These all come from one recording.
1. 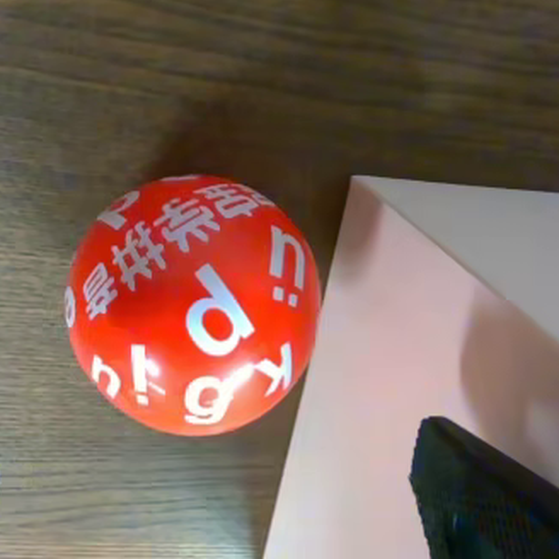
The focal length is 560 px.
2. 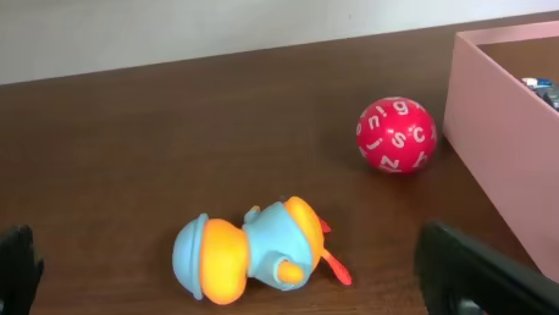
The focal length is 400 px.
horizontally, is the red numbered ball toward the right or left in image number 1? left
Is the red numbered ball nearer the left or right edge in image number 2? right
